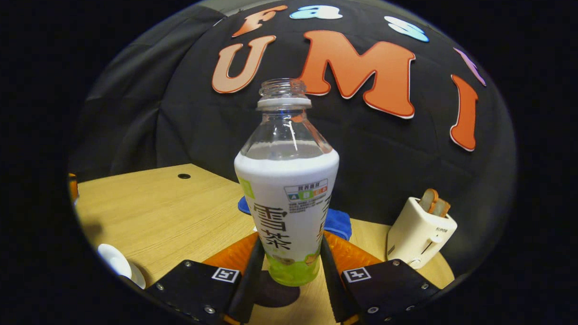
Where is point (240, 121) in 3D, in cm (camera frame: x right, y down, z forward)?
(-16.4, -15.8, 48.5)

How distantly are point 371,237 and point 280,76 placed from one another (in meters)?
0.596

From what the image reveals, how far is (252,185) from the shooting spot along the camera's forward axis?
0.069m

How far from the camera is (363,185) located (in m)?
0.384

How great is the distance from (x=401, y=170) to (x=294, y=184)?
0.401 m

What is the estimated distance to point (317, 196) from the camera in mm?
70

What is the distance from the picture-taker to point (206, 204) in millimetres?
347

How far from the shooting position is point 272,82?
73 millimetres

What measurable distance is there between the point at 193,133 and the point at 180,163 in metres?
0.177

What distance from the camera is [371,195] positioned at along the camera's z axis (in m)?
0.382

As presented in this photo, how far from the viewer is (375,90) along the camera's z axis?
1.016 ft

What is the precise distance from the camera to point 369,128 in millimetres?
344

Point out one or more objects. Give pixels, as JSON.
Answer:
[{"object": "toaster", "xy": [419, 232]}, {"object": "uncapped water bottle", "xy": [287, 202]}]

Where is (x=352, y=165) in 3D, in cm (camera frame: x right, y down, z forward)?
(16.9, 0.8, 38.3)

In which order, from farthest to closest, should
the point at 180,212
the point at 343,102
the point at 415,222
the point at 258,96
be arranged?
the point at 258,96 → the point at 343,102 → the point at 180,212 → the point at 415,222

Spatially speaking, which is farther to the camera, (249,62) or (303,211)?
(249,62)

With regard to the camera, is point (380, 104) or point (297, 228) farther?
point (380, 104)

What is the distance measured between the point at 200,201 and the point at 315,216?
0.390m
